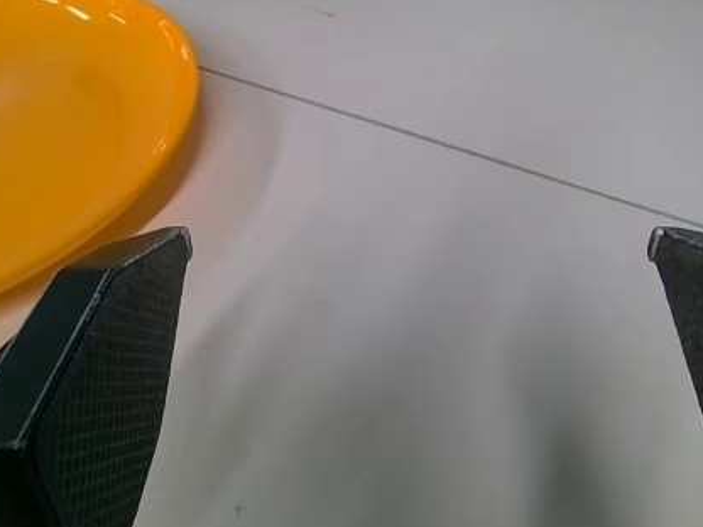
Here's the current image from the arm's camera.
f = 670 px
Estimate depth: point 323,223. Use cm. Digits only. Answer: 21.1
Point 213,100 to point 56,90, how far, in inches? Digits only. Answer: 2.4
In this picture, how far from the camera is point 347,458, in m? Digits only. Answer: 0.158
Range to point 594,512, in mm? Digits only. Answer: 150
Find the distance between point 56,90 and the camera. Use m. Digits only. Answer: 0.247
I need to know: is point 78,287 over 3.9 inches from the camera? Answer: No
